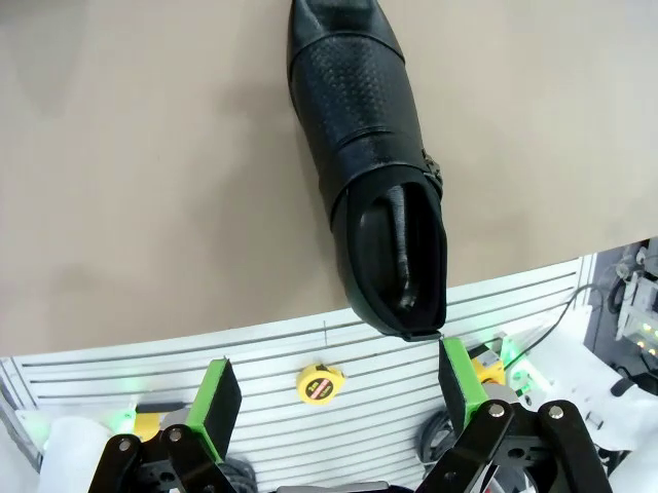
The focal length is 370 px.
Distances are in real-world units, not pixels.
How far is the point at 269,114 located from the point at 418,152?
11.4cm

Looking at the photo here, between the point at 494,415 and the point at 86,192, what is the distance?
0.292 meters

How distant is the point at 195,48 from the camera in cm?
22.9

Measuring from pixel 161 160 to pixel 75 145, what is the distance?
73 mm

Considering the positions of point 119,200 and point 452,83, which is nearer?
point 119,200

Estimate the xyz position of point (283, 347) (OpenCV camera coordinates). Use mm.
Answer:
(-63, 127, 488)

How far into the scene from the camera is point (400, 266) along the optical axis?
241mm

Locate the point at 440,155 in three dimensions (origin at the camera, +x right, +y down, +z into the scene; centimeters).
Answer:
(9.4, -8.3, 30.2)

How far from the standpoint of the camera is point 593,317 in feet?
6.119

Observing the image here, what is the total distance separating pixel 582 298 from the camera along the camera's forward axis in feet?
1.995

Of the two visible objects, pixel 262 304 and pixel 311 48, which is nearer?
pixel 311 48

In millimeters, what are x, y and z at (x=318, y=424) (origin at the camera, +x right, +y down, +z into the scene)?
(-19, 273, 552)

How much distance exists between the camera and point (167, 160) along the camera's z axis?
0.252m

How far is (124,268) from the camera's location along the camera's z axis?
0.270 m

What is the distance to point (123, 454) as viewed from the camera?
95mm

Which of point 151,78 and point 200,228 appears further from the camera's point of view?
point 200,228

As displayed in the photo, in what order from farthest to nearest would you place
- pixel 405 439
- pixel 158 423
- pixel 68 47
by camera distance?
1. pixel 405 439
2. pixel 158 423
3. pixel 68 47

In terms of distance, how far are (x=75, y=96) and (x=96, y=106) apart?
21mm

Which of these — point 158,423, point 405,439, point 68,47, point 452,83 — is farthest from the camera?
point 405,439

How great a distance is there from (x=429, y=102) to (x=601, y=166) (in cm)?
25.4

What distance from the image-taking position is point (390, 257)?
0.237 meters

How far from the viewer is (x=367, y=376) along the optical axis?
1.769 feet

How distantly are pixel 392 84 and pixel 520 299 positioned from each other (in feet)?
1.557
